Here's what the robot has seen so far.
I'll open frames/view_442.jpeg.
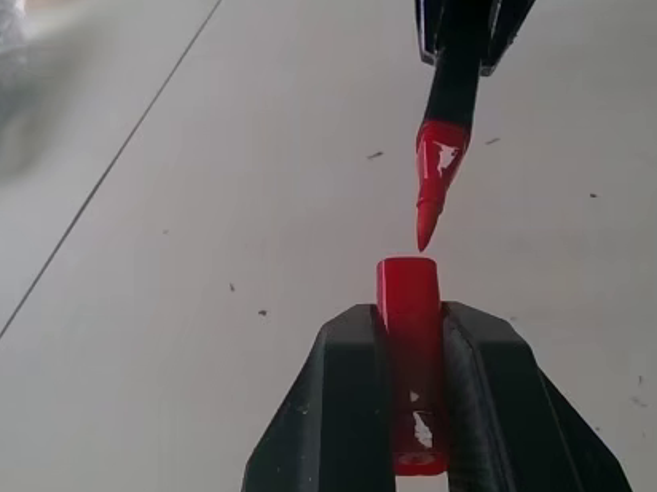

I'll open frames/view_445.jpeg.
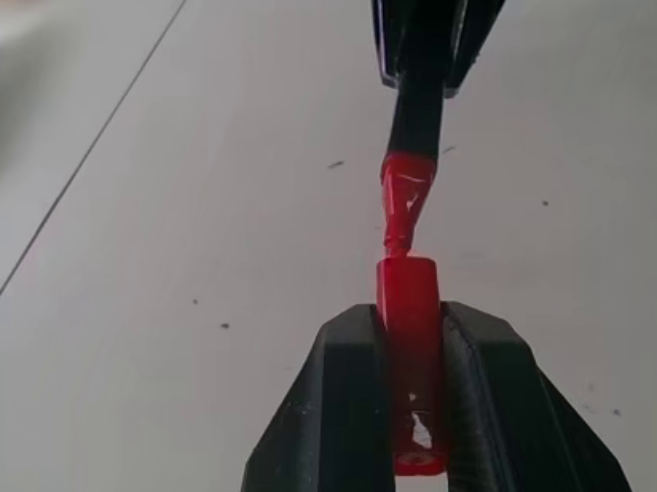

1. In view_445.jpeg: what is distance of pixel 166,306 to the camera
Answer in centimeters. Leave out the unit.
23.5
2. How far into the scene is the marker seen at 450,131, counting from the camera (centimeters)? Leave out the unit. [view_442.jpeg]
11.8
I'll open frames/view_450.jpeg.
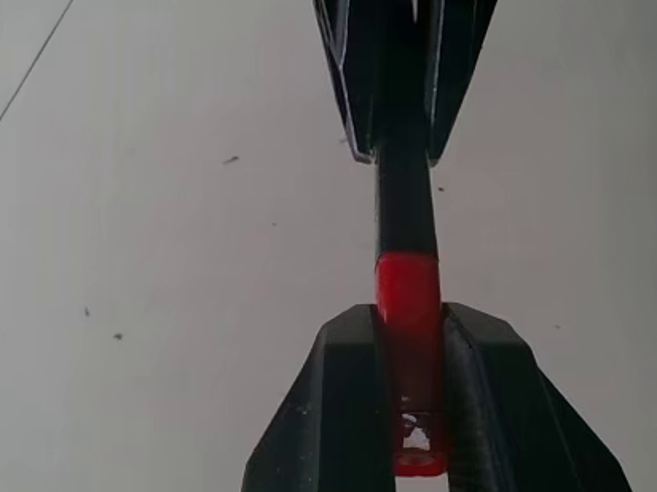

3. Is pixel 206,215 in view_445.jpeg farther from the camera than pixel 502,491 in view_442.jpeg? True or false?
True
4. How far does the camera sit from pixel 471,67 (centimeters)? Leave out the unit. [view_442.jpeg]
12.6
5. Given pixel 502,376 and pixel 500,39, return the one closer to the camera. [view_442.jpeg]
pixel 502,376
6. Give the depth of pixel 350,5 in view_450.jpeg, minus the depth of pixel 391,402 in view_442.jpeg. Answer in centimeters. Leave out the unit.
3.0
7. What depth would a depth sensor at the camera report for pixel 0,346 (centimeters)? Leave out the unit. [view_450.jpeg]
22.3
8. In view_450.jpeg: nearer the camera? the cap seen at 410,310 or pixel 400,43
cap seen at 410,310
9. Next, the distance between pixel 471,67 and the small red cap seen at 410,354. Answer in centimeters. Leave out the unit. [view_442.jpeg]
6.4
